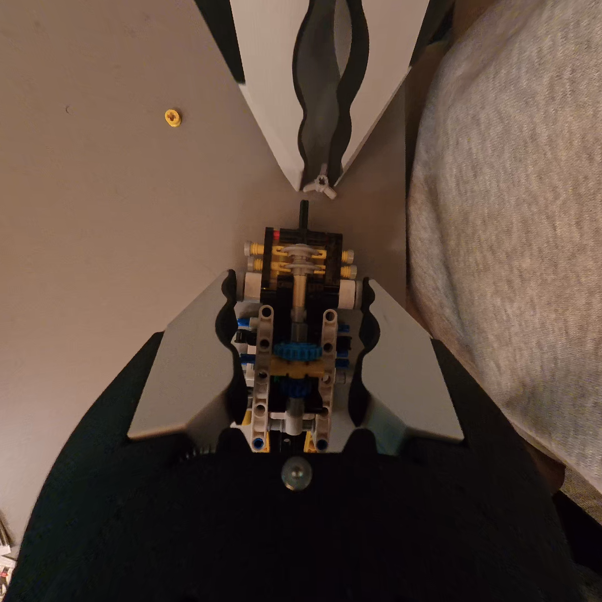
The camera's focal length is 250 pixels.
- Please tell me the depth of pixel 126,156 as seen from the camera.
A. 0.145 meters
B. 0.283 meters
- A
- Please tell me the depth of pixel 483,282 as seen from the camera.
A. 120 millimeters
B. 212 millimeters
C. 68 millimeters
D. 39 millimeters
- A
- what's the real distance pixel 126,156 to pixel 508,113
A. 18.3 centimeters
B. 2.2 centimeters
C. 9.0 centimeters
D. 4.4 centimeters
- A
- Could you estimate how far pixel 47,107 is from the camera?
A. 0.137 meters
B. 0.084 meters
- A
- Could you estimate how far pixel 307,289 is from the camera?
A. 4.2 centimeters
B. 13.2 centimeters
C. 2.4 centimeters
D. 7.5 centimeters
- B
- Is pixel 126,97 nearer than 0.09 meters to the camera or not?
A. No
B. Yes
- A
